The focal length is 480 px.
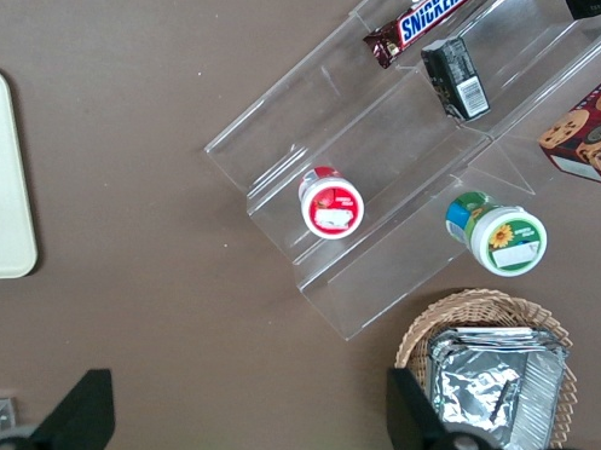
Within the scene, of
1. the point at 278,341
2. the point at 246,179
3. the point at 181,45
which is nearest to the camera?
the point at 181,45

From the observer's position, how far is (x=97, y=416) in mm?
129

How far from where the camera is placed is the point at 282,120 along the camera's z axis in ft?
1.837

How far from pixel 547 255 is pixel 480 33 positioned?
11.55 inches

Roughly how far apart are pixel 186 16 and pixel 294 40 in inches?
4.80

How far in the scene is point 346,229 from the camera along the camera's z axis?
1.294 feet

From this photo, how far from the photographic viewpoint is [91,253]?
0.595m

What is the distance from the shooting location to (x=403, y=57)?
1.740ft

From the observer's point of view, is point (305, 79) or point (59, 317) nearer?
point (305, 79)

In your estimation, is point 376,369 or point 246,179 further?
point 376,369

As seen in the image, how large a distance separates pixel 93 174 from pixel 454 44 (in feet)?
1.381

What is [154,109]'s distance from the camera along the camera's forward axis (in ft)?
1.796

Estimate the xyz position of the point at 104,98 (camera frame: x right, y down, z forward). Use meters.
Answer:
(-0.225, -0.145, 0.540)

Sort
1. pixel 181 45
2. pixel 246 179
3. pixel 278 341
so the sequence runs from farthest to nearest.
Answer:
pixel 278 341 → pixel 246 179 → pixel 181 45

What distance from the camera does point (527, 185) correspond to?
21.20 inches

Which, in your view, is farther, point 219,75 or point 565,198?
point 565,198

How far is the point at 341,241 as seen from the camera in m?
0.531

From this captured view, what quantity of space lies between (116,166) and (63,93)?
9.9 cm

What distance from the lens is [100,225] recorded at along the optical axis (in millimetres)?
585

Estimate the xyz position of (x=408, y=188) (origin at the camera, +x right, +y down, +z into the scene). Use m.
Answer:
(0.132, -0.045, 0.591)

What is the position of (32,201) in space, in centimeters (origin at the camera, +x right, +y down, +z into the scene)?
(-32.5, -2.9, 57.1)

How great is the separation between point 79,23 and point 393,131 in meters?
0.377

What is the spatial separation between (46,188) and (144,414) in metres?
0.334
